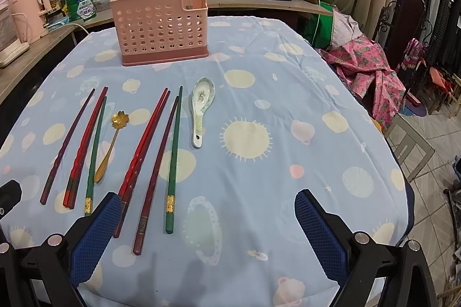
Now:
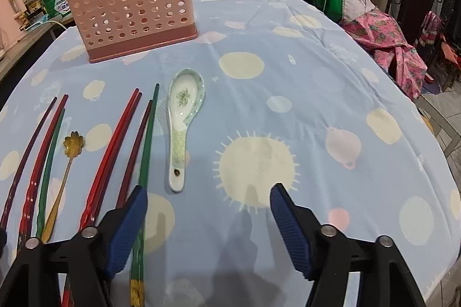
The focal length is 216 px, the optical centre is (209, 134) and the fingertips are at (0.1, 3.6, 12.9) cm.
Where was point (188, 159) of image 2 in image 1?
[204, 131]
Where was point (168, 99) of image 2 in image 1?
[192, 95]
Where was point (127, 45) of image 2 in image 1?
[156, 56]
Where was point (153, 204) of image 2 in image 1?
[181, 155]
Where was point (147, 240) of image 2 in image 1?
[178, 175]
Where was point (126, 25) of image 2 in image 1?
[157, 41]
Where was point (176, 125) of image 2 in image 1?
[196, 111]
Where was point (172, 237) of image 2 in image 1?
[194, 173]
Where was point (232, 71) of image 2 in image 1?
[232, 82]
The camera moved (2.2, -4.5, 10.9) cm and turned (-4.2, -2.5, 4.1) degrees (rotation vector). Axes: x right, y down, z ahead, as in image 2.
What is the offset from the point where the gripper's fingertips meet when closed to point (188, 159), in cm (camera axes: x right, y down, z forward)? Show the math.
Same point in image 1: (204, 131)
Lens distortion: small
Corrected for the turn = (204, 131) rotated by (4.2, 2.5, -4.1) degrees = (213, 115)
Disparity in y = 115 - 159 = -44 px
Pixels from centre = 115 - 134 = -19 px
Depth = (focal length · move down - pixels from centre · move ahead) / disparity = (216 · (-4.5) - (-19) · 10.9) / (-44) = (-972 - (-207.1)) / (-44) = -764.9 / (-44) = 17.4 cm
Right of the camera = (x - centre x) · depth / focal length = (188 - 209) · 17.4 / 216 = -1.7 cm
Down from the camera = (y - centre y) · depth / focal length = (159 - 134) · 17.4 / 216 = 2.0 cm
Offset = (right, down, depth) - fingertips = (-1.7, 2.0, 17.4) - (0.1, 3.6, 12.9) = (-1.8, -1.6, 4.5) cm
Is that point where the fingertips would close? no
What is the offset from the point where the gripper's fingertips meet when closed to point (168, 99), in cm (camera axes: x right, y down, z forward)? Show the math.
Same point in image 1: (192, 95)
Lens distortion: small
Corrected for the turn = (192, 95) rotated by (4.2, 2.5, -4.1) degrees = (198, 80)
Disparity in x = 198 - 168 = 30 px
Pixels from centre = 198 - 209 = -11 px
Depth = (focal length · move right - pixels from centre · move ahead) / disparity = (216 · 2.2 - (-11) · 10.9) / 30 = (475.2 - (-119.9)) / 30 = 595.1 / 30 = 19.8 cm
Right of the camera = (x - centre x) · depth / focal length = (168 - 209) · 19.8 / 216 = -3.8 cm
Down from the camera = (y - centre y) · depth / focal length = (99 - 134) · 19.8 / 216 = -3.2 cm
Offset = (right, down, depth) - fingertips = (-3.8, -3.2, 19.8) - (0.1, 3.6, 12.9) = (-3.9, -6.8, 6.9) cm
Is that point where the fingertips would close? no
